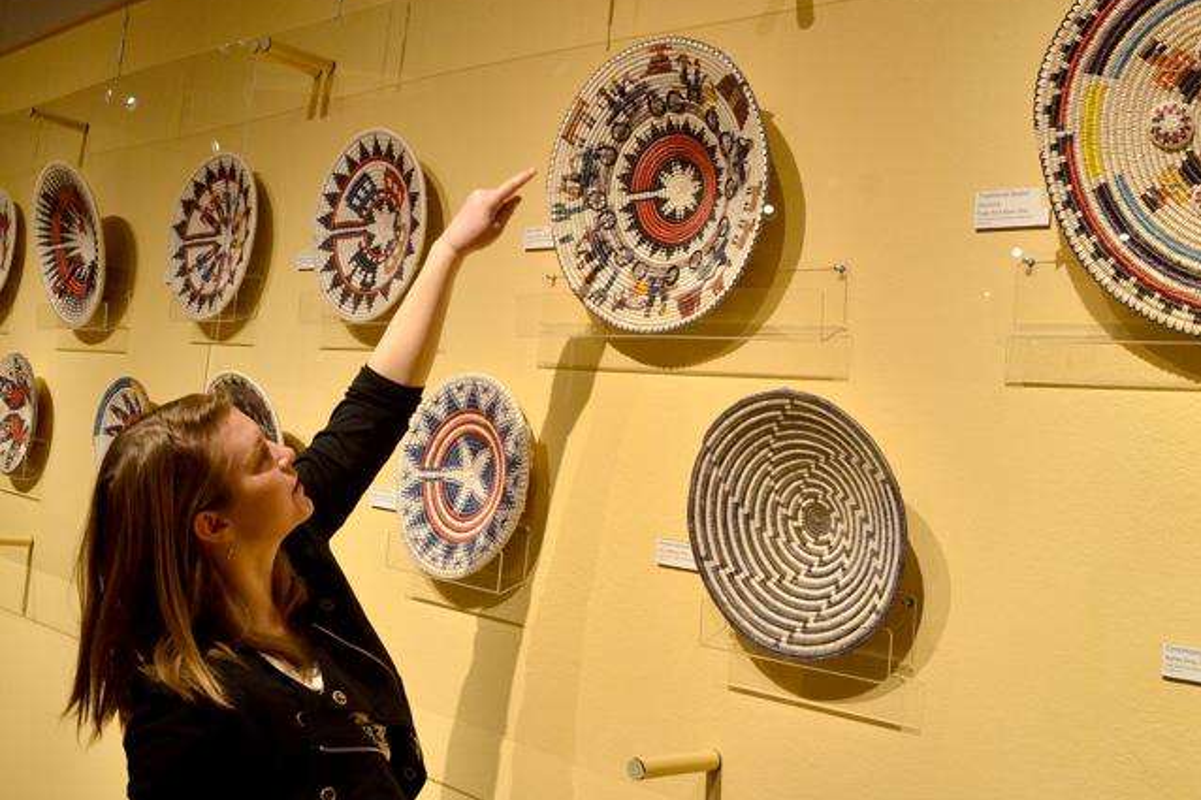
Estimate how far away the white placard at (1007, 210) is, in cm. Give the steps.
Endpoints: (972, 212), (1050, 208)
True size ≈ 11.2 cm
Size in pixels = sqrt((1050 - 972)^2 + (212 - 208)^2) = 78 px
Focal length ≈ 1200 px
Distance = focal length * true size / size in pixels = 1200 * 11.2 / 78 = 172.3 cm
